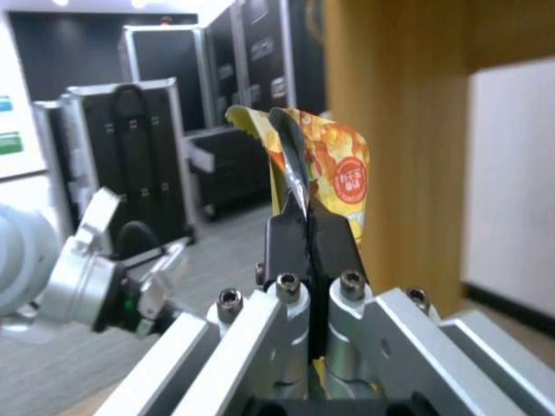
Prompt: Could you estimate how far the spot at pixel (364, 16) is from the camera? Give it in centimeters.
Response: 42.4 centimeters

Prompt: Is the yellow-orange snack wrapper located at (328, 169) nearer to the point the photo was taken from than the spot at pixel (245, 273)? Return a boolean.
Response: True

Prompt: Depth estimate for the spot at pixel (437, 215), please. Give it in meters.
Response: 0.596 meters

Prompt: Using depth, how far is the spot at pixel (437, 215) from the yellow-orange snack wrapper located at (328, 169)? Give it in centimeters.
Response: 54.1 centimeters

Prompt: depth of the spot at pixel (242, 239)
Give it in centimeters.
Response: 170.2 centimeters

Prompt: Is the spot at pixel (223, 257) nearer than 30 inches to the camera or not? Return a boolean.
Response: False

